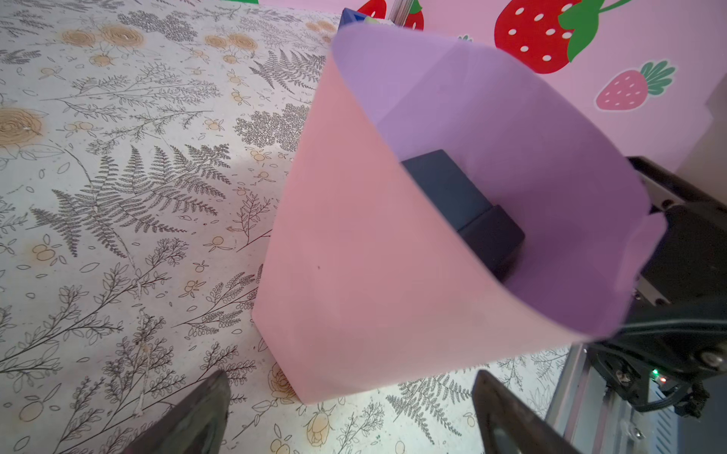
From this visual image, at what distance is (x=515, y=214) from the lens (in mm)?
161

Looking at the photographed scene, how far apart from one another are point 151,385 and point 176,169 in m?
0.18

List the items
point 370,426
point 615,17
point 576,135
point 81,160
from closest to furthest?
1. point 576,135
2. point 370,426
3. point 81,160
4. point 615,17

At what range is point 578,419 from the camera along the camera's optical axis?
26.3cm

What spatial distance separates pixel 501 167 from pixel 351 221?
0.14 metres

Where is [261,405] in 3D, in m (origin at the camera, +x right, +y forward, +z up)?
(-0.064, 0.178, -0.109)

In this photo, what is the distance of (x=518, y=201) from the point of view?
0.16m

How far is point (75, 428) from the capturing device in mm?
143

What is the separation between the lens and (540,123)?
140mm

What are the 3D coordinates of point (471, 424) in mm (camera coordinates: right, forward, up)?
(105, 223, -153)

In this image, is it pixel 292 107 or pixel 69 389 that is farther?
pixel 292 107

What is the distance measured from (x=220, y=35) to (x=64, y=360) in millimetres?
420

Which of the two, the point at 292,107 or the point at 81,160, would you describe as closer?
the point at 81,160

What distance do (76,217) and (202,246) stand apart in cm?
8.9

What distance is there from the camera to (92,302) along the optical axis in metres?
0.17

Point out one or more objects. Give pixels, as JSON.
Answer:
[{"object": "paper", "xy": [374, 255]}]

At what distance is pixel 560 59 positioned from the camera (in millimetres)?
523

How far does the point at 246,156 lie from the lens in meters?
0.28
